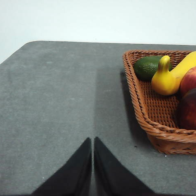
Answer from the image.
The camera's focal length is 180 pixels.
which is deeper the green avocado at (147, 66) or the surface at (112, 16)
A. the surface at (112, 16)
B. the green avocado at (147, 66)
A. the surface at (112, 16)
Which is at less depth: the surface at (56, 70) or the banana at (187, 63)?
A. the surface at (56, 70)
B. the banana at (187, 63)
B. the banana at (187, 63)
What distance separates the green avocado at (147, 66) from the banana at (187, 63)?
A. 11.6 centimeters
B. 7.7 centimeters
B. 7.7 centimeters
